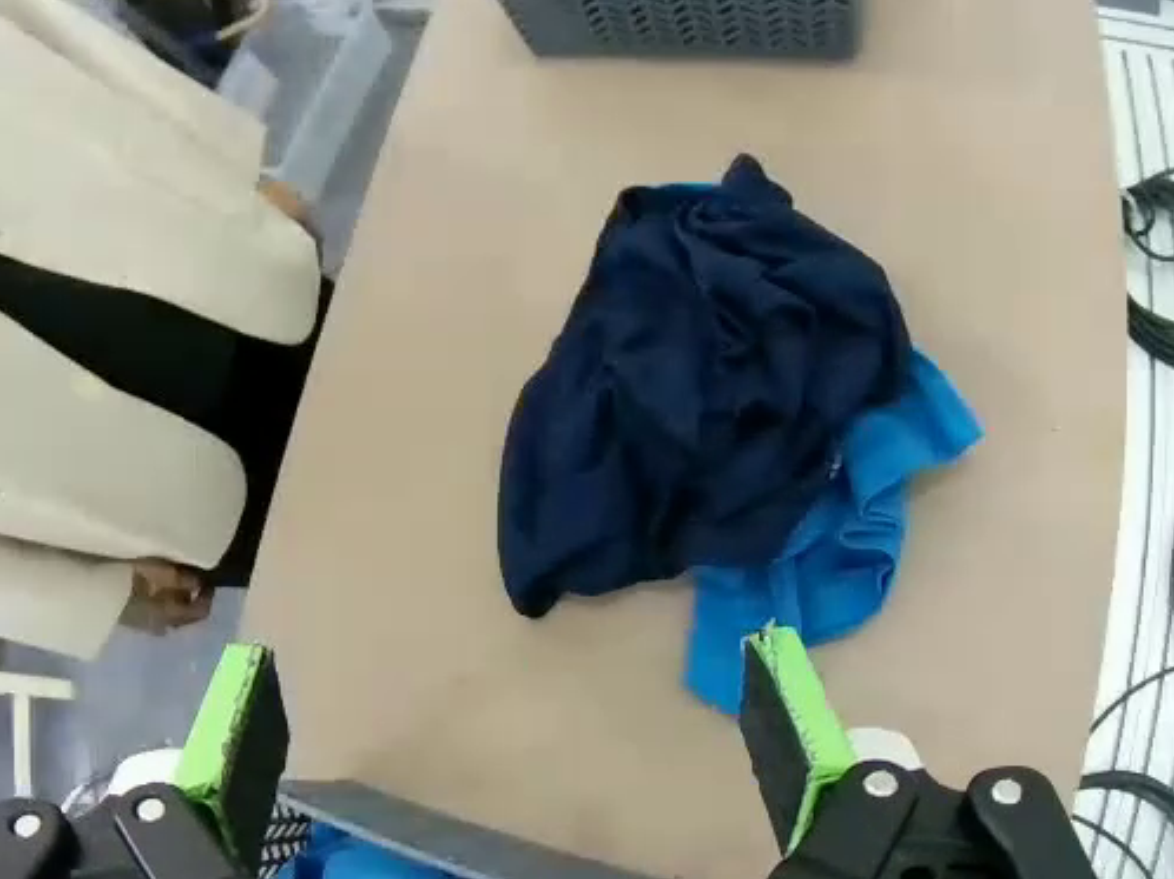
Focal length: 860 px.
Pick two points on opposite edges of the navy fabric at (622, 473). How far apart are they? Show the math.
Real span: about 28.9 cm
Edge pixels: (518, 610), (813, 224)
Span in pixels = sqrt((813 - 518)^2 + (610 - 224)^2) = 486 px
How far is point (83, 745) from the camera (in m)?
1.637
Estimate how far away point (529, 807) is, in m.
0.510
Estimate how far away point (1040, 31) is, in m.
0.554
